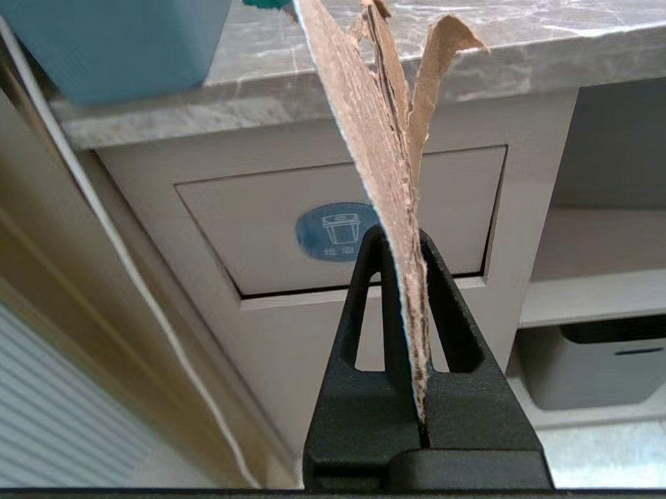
(1) Who's farther from the camera here, the spot at (510, 140) or the spot at (607, 364)?
A) the spot at (607, 364) B) the spot at (510, 140)
Solution: A) the spot at (607, 364)
(2) Is the spot at (112, 301) more in the foreground than the spot at (35, 172)?
A) Yes B) No
Solution: B) No
(3) What distance separates the spot at (562, 100) from the camera?
A) 708 millimeters B) 348 millimeters
Solution: B) 348 millimeters
(4) Camera distance of the spot at (325, 140)?
A) 210 millimeters B) 376 millimeters
Solution: B) 376 millimeters
